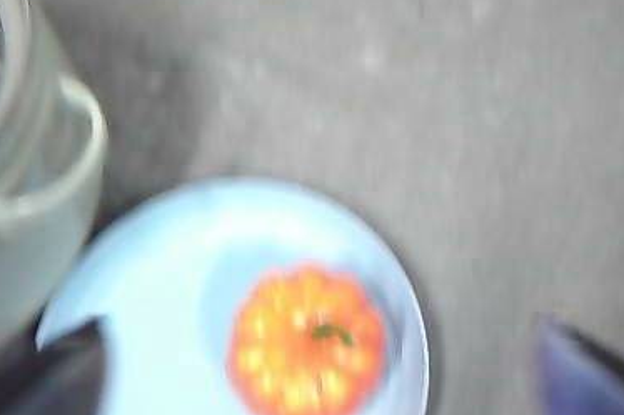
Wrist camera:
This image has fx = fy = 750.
Prompt: Give me the signed offset of the orange pumpkin from the camera along each of the axes x right, y down, z forward, in cm.
Response: [-0.8, 7.0, 36.0]

